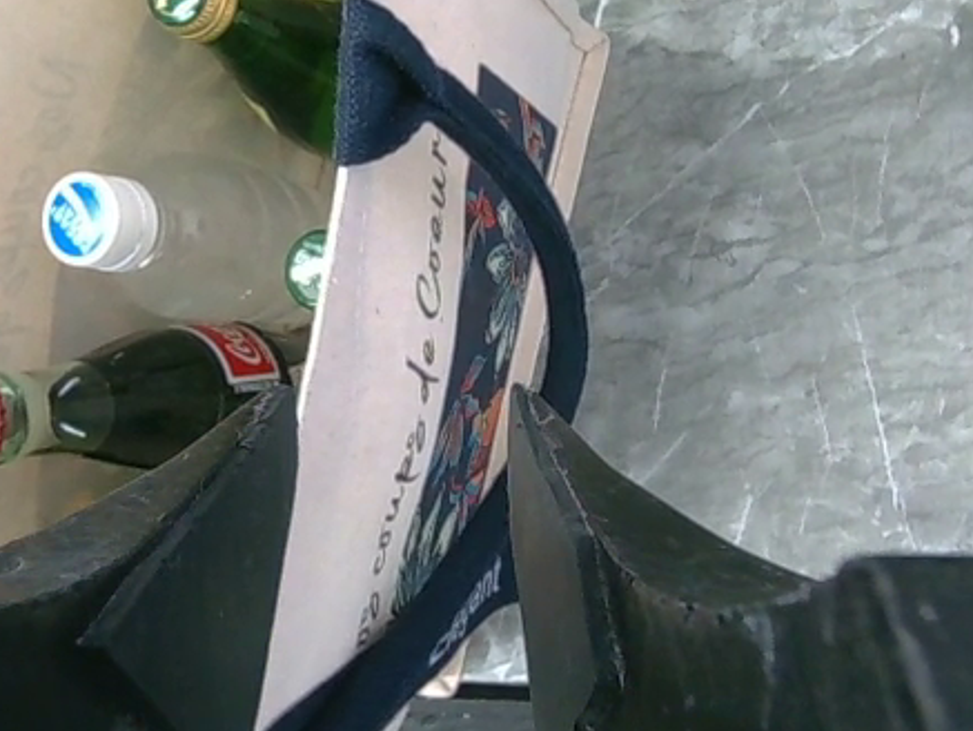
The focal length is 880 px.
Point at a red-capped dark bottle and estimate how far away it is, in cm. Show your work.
Position in the image: (152, 391)
Edge pixels: (103, 345), (128, 465)
Apparent span = sqrt((128 - 103)**2 + (465 - 345)**2) = 123 px
Actual span ~ 4.3 cm
Distance = focal length * actual span / apparent span = 880 * 4.3 / 123 = 30.8 cm
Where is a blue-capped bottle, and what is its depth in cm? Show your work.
Position in the image: (192, 235)
Edge pixels: (179, 322), (187, 157)
Apparent span = sqrt((187 - 179)**2 + (322 - 157)**2) = 165 px
Actual span ~ 6.1 cm
Distance = focal length * actual span / apparent span = 880 * 6.1 / 165 = 32.5 cm
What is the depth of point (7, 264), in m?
0.308
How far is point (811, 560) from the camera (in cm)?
38.9
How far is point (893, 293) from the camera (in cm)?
38.1
